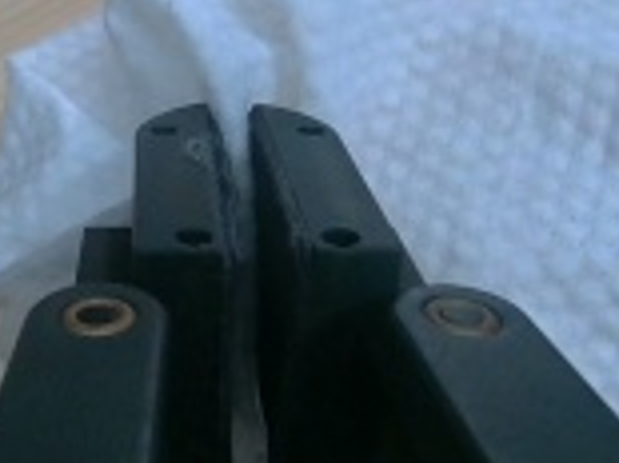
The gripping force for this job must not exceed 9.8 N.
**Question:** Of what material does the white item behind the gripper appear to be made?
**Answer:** It appears to be made of a soft, textured fabric or fibrous sheet.

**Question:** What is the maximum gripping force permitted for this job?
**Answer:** The maximum permitted gripping force is 9.8 N.

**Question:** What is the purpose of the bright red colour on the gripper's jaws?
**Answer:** The jaws are black, not red.

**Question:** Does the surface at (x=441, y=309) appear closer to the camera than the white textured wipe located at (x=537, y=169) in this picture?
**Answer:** yes

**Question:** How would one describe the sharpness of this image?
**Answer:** Soft and somewhat blurry.

